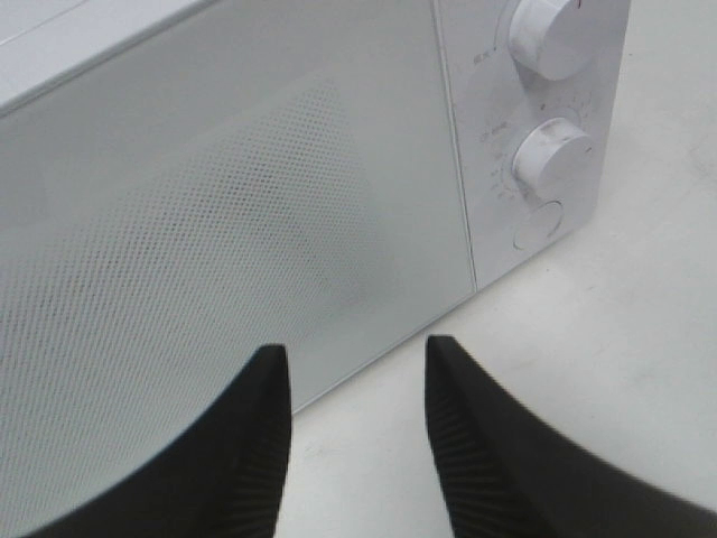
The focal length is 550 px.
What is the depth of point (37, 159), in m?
0.166
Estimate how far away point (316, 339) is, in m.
0.299
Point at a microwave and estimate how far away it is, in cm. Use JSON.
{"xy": [235, 178], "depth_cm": 20.4}
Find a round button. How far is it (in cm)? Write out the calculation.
Location: (553, 156)
Endpoints: (529, 187), (577, 127)
Size in the image = sqrt((577 - 529)^2 + (187 - 127)^2) = 77 px
Real size ≈ 3.7 cm
Distance = focal length * real size / size in the image = 550 * 3.7 / 77 = 26.4 cm
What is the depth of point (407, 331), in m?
0.343
